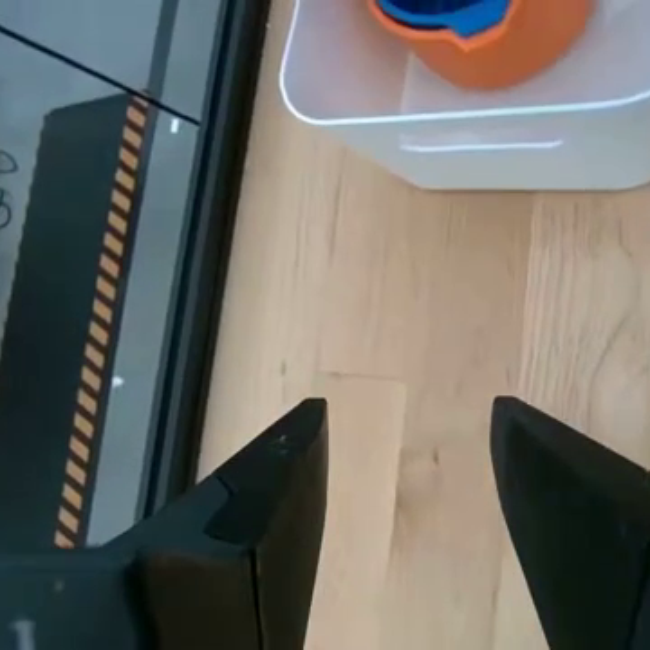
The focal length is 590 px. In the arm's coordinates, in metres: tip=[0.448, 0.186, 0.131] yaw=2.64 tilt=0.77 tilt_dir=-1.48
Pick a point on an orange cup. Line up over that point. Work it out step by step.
Orange cup: at (488, 62)
Spot straight below the gripper: (550, 460)
Error right in the image ≈ -0.001 m
Error up in the image ≈ 0.145 m
Image right, in the arm's axes = (cos(yaw), sin(yaw)) = (cos(2.64), sin(2.64)) = (-0.877, 0.481)
Image up, in the arm's axes = (-sin(yaw), cos(yaw)) = (-0.481, -0.877)
Move = error right * image right + error up * image up = -0.001 * (-0.877, 0.481) + 0.145 * (-0.481, -0.877) = (-0.069, -0.128) m
Goal = tip + move = (0.448, 0.186) + (-0.069, -0.128) = (0.379, 0.058) m
Distance to move = sqrt((-0.069)^2 + (-0.128)^2) = 0.145 m
Lined up already (within 0.02 m)? 0.145 >= 0.02, so no
